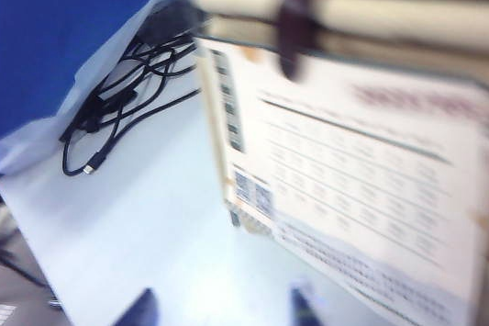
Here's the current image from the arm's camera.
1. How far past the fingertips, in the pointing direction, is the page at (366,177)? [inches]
about 2.6 inches
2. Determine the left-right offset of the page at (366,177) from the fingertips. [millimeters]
right 48 millimeters
